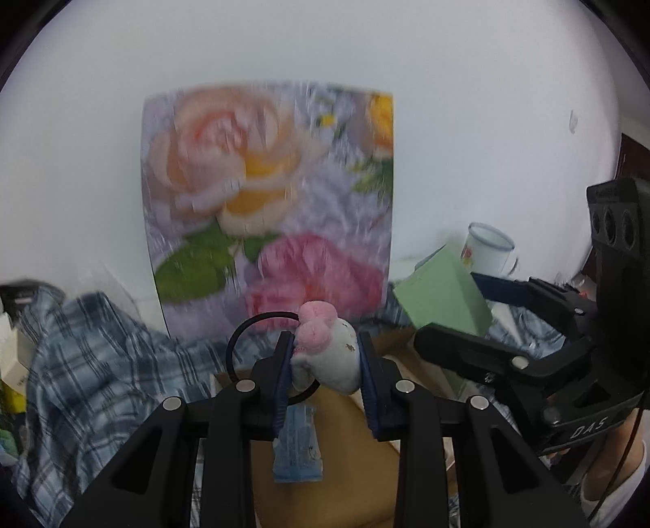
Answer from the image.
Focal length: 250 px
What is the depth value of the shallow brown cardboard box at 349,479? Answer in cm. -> 16.5 cm.
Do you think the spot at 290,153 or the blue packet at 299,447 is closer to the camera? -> The blue packet at 299,447.
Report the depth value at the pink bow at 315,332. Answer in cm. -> 9.7 cm.
